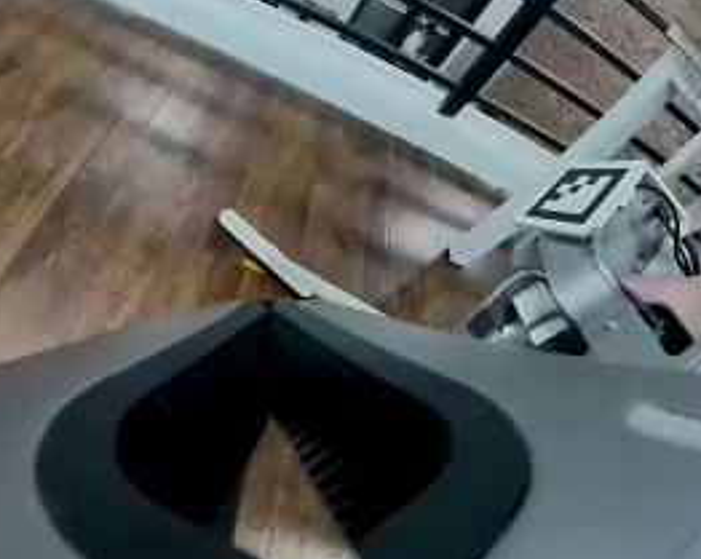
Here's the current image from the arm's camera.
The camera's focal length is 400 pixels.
What distance is pixel x=509, y=161 from the camera at? Measure in centimetres.
Approximately 140.1 cm.
Looking at this photo, would you say pixel x=244, y=22 is nearer to the camera than pixel x=148, y=303?
No.
Which sits further from the lens, pixel x=539, y=341 or pixel x=234, y=226?
Pixel x=234, y=226.
Q: distance between pixel x=234, y=226 and pixel x=148, y=303? Measure in centimetres.
Approximately 24.2 cm.
Pixel x=292, y=28 is how far from the camera? Measure in centimetres.
Approximately 108.4 cm.
